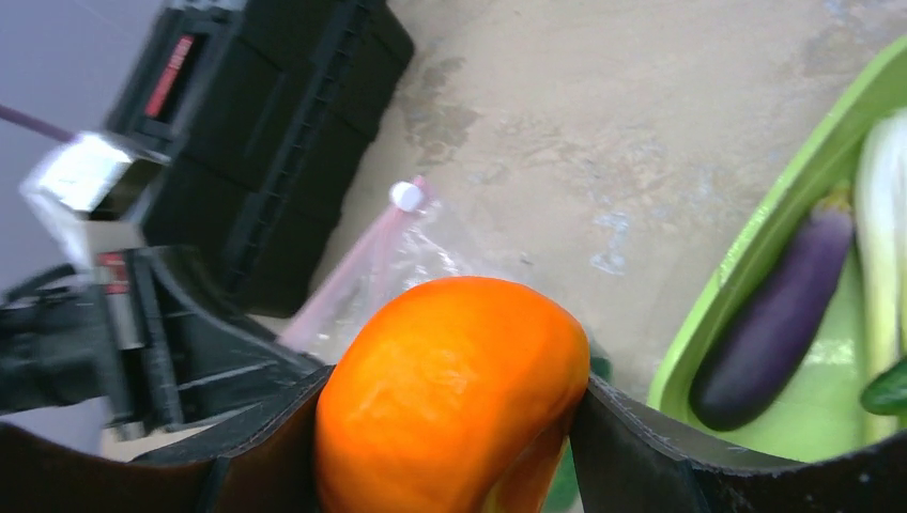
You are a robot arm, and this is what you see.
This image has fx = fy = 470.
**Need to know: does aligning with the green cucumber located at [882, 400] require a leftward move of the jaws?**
no

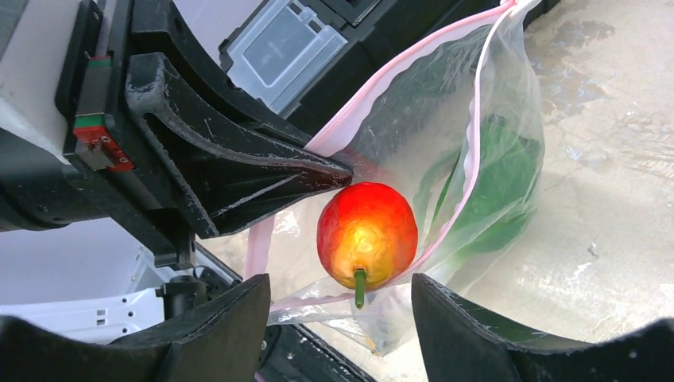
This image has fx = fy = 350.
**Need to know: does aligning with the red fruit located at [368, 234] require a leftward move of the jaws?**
no

